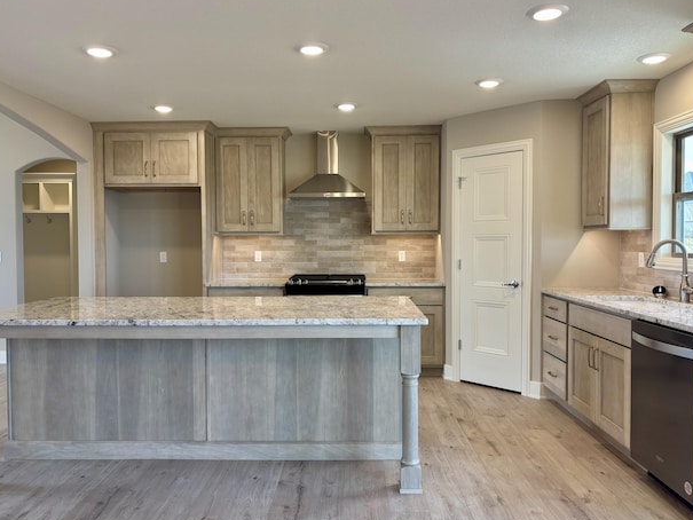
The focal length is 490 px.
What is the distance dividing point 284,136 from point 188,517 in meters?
3.64

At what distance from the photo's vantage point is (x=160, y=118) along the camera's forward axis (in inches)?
174

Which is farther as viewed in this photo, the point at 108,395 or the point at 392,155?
the point at 392,155

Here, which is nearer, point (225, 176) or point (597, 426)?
point (597, 426)

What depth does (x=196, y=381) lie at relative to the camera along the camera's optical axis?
2.78m

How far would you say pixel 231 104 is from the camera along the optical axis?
3.97 metres

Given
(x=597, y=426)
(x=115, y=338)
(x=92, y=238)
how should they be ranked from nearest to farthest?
(x=115, y=338), (x=597, y=426), (x=92, y=238)

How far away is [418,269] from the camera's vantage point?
5.15 m

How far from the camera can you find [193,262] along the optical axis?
5143 mm

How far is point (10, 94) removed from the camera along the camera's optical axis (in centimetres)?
345

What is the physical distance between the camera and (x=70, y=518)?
2.23 meters

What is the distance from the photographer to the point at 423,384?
172 inches

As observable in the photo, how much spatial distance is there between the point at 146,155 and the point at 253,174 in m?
1.02

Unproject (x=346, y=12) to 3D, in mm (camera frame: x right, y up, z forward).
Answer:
(-1, 1187, 2322)

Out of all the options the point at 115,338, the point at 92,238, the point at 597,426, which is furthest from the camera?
the point at 92,238

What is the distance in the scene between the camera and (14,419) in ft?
9.18

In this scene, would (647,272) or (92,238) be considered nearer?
(647,272)

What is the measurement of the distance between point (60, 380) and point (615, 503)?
9.92 ft

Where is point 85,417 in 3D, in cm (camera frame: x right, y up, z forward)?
(-151, -91, 279)

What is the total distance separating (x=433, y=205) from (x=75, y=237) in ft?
14.7

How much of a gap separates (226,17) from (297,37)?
15.9 inches

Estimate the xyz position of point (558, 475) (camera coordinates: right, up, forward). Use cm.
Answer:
(115, -117, 266)

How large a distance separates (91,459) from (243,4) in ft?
8.58
